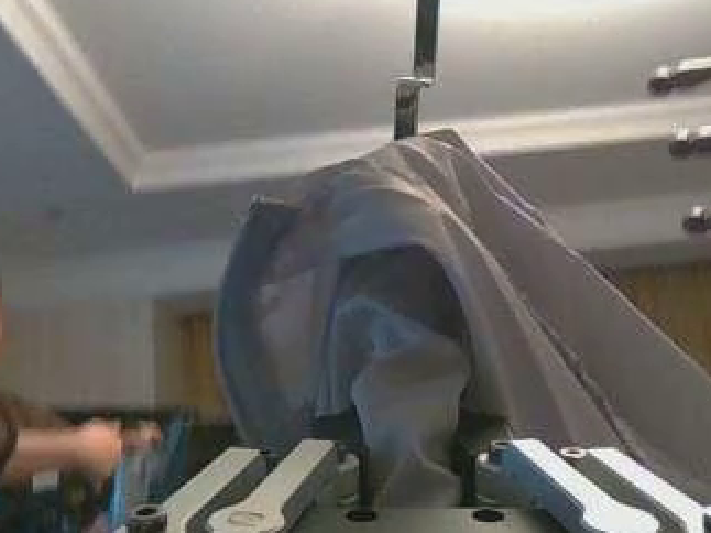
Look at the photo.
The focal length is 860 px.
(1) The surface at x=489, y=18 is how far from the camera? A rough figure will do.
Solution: 114 in
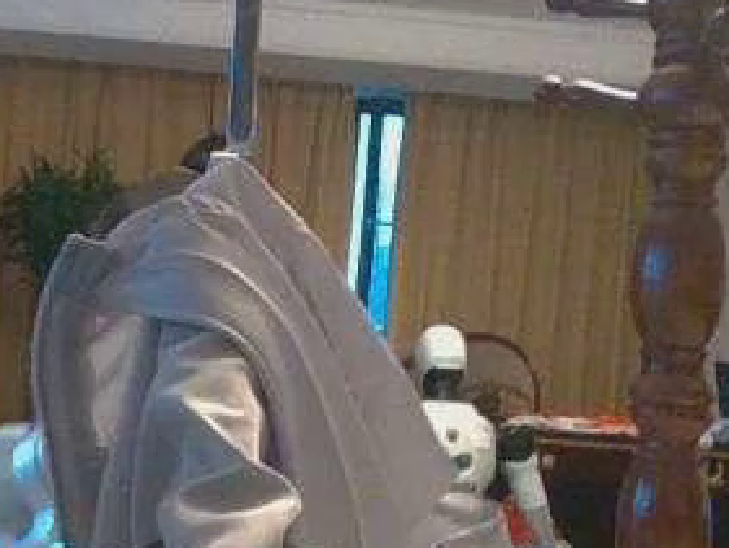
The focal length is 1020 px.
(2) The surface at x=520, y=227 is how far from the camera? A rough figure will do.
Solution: 208 in
